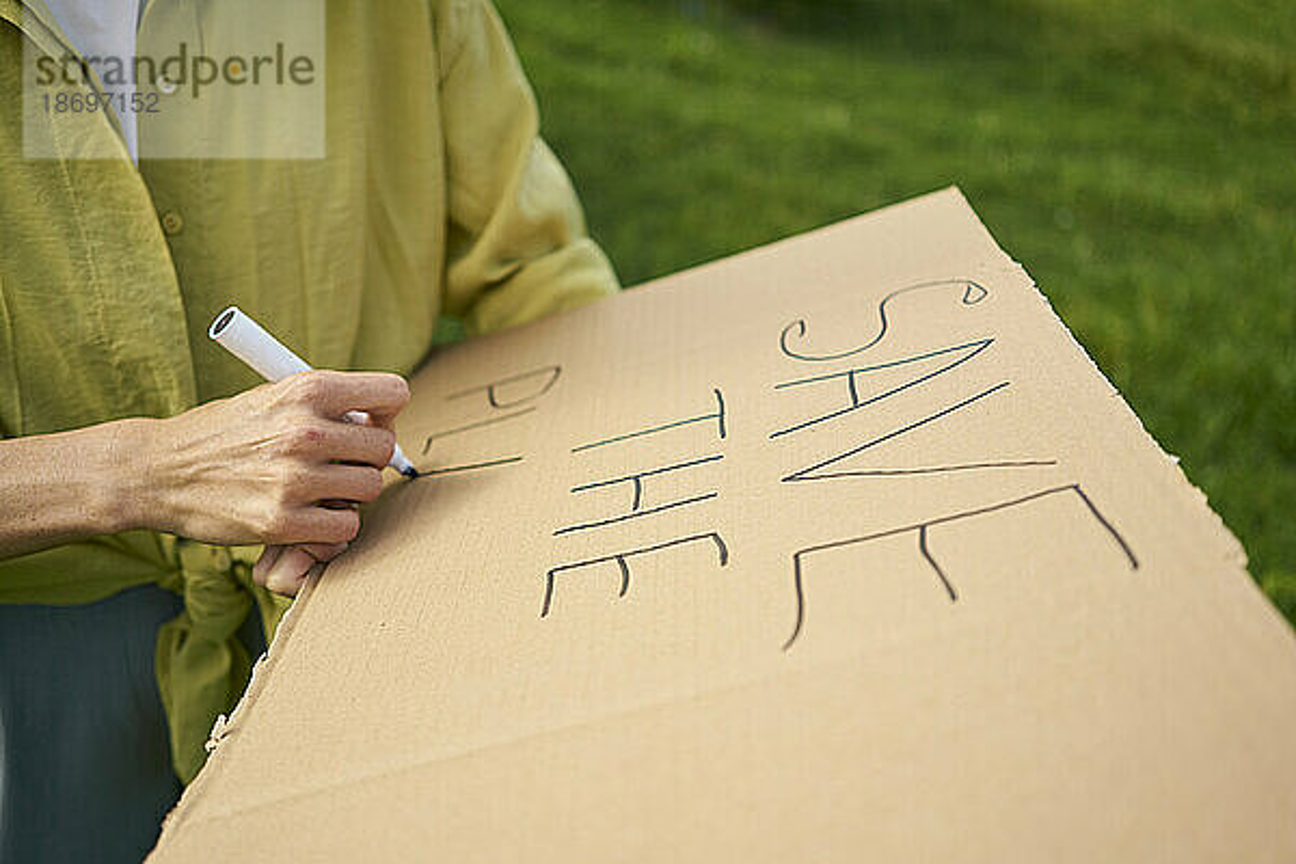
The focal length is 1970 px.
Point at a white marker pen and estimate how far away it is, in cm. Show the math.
Pixel: (277, 361)
Edge pixels: (217, 316), (417, 471)
Span in pixels = √((417 - 217)² + (471 - 316)²) = 253 px
Real span ≈ 12.5 cm
Depth = focal length · real span / span in pixels = 1970 · 12.5 / 253 = 97.3 cm
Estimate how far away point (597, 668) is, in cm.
80.1
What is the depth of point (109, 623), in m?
1.13
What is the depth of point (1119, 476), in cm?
81.3
